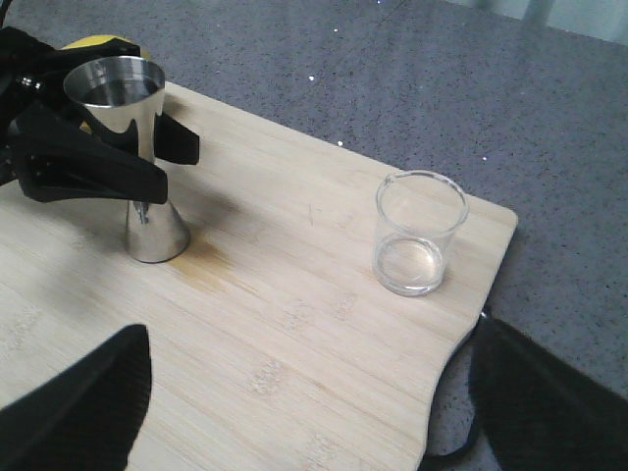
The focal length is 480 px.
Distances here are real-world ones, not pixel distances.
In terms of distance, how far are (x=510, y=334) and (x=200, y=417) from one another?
183mm

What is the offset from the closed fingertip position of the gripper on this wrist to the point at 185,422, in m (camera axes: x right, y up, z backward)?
(-0.066, -0.065, -0.121)

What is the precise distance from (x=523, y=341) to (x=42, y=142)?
0.226 metres

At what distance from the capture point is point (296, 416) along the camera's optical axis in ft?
0.787

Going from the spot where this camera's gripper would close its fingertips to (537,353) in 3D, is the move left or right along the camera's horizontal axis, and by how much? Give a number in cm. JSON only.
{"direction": "right", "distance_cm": 4.2}

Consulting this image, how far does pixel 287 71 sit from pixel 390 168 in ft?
0.606

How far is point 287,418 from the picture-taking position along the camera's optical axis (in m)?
0.239

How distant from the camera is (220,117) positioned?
1.317 feet

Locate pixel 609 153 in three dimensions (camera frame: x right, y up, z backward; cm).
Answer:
(24.3, 6.0, -40.4)

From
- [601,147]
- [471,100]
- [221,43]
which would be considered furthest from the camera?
[221,43]

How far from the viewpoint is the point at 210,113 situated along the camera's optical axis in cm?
40.5

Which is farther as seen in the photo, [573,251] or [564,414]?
[573,251]

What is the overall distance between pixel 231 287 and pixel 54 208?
0.476 ft

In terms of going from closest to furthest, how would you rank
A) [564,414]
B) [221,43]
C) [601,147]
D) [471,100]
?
[564,414], [601,147], [471,100], [221,43]

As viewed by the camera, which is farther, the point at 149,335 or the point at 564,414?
the point at 149,335

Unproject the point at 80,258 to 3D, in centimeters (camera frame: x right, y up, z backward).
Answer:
(-15.0, -2.1, -30.7)

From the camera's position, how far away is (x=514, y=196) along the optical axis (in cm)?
37.0

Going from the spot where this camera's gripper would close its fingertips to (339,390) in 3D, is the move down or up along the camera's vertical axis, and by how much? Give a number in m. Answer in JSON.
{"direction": "down", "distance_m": 0.053}

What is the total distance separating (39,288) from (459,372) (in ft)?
0.828

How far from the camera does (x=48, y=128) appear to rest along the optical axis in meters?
0.234

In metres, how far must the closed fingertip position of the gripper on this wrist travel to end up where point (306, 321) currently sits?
0.160

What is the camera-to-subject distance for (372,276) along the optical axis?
11.70 inches

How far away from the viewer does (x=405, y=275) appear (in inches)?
11.32

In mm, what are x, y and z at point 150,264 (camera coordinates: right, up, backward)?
(-105, -25, -304)

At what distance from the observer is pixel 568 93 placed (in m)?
0.462

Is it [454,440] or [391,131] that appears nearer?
[454,440]

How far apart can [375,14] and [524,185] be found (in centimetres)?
30.1
